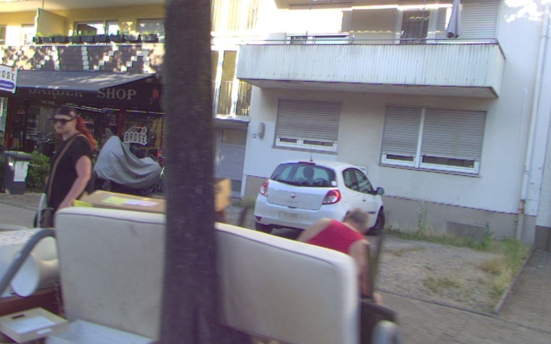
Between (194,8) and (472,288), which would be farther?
(472,288)

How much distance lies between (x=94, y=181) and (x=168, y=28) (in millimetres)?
2357

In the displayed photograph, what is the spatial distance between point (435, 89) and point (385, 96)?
5.98ft

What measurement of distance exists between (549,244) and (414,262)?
202 inches

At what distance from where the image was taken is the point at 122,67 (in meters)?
16.8

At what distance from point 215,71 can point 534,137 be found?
442 inches

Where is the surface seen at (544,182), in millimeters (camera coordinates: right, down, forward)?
(6141, 241, 12317)

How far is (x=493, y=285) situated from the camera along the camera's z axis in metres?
7.59

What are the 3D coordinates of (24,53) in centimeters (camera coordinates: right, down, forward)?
(-919, -416, 1913)

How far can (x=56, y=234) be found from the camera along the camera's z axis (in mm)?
4764

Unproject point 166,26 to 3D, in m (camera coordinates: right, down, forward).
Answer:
(-0.60, -0.77, 2.90)

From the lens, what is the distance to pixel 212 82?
2910 millimetres

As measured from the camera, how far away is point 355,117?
1451 cm

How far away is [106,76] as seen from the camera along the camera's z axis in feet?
53.5

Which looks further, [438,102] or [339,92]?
[339,92]

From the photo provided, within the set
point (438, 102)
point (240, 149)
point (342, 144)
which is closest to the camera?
point (438, 102)

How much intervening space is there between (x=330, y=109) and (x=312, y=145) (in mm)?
1092

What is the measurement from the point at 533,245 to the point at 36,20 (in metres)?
17.6

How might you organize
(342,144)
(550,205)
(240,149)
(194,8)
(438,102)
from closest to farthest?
(194,8) < (550,205) < (438,102) < (342,144) < (240,149)

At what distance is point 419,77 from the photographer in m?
12.3

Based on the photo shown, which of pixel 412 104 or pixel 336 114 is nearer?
pixel 412 104

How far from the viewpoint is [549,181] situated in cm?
1228

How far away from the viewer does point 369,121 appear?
14343mm
